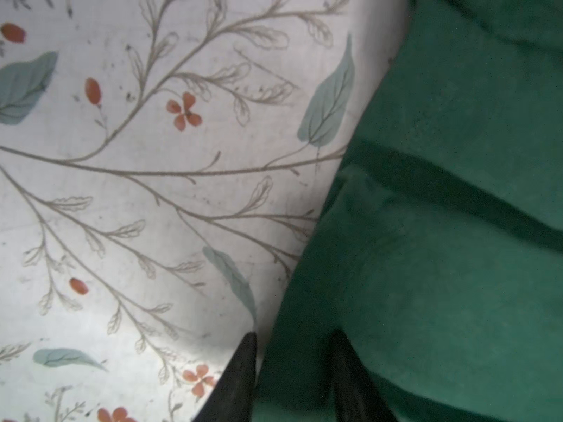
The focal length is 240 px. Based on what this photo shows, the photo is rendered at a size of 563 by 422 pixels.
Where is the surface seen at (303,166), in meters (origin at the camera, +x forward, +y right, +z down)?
(0.086, 0.008, -0.015)

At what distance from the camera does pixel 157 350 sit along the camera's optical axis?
0.340 feet

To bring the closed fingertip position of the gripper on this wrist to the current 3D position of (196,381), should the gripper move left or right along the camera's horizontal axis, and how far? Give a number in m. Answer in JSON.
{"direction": "left", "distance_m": 0.041}

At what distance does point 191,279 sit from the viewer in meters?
0.097

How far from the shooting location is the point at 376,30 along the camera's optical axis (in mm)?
77

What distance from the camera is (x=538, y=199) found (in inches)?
3.02

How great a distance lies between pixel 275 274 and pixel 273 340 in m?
0.025

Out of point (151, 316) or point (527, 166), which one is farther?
point (151, 316)

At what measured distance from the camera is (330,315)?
9.0 cm

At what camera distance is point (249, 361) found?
81 millimetres

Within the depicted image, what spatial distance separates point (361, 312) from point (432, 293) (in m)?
0.027

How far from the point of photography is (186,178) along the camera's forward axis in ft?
0.296

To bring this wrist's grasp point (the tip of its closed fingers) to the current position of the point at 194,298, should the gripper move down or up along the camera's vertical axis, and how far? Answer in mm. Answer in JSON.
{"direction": "up", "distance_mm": 18}

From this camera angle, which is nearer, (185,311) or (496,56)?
(496,56)

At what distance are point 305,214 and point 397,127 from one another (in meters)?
0.043

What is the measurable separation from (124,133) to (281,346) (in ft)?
0.313

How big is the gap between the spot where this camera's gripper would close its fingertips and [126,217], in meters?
0.080

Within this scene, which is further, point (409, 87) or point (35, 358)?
point (35, 358)

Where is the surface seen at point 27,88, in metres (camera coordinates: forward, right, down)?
(0.089, -0.090, -0.041)

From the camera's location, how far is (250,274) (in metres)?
0.095

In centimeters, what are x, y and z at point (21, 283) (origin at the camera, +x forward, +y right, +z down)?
(10.2, -10.7, 2.8)

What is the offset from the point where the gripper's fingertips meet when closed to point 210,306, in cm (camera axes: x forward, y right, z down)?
(0.4, -3.3, -1.5)

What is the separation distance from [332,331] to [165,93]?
0.340ft

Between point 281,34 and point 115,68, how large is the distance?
0.192 feet

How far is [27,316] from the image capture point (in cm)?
10.5
